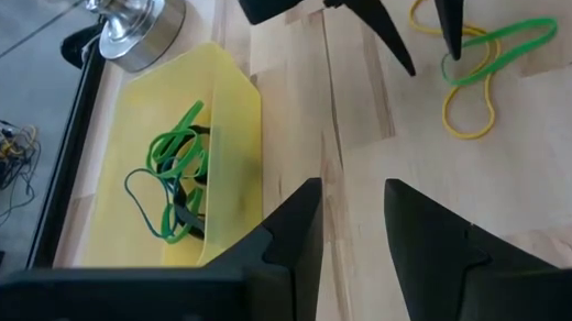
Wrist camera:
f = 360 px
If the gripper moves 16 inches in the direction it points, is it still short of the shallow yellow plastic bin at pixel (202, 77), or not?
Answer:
Nope.
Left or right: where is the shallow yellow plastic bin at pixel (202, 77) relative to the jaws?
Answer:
Left, as far as I can tell.
